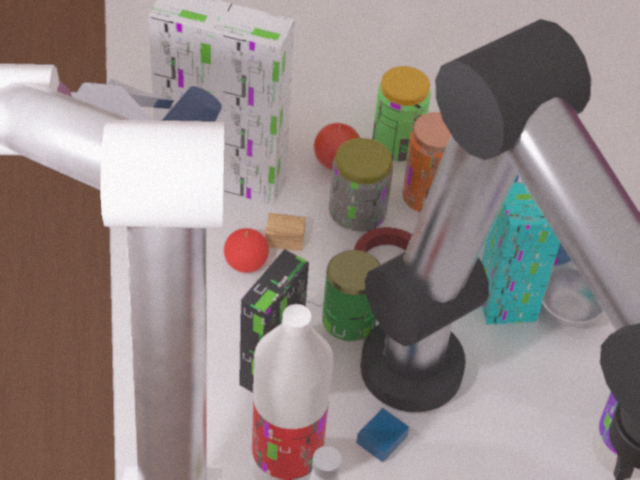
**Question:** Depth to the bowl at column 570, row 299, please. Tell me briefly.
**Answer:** Roughly 191 cm from the viewpoint.

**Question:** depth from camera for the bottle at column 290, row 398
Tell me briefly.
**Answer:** Around 152 cm.

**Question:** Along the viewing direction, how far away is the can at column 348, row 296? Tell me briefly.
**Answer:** I'd say 177 cm.

